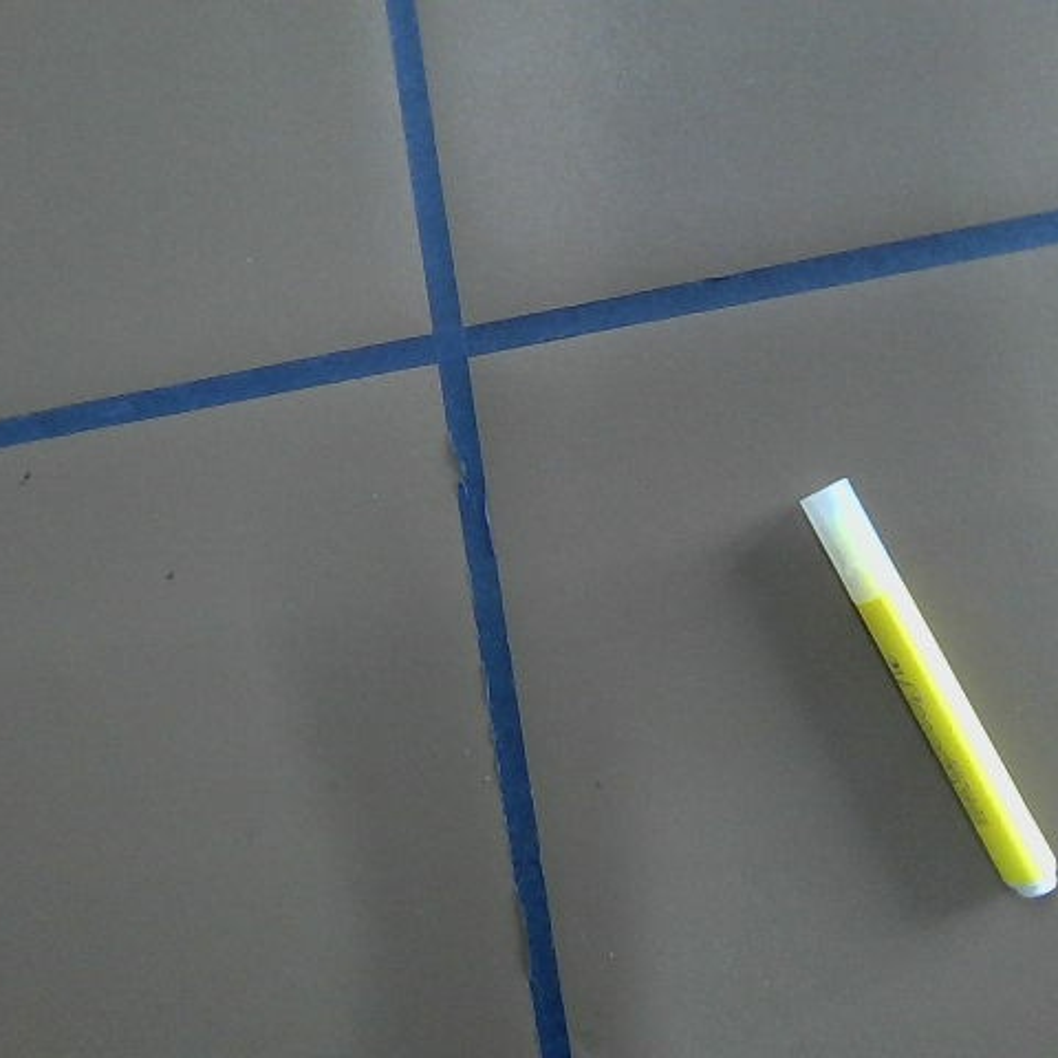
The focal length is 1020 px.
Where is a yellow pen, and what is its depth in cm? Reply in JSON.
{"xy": [984, 783], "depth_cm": 29.6}
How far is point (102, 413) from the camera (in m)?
0.355
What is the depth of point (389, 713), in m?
0.336
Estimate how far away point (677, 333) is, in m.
0.324
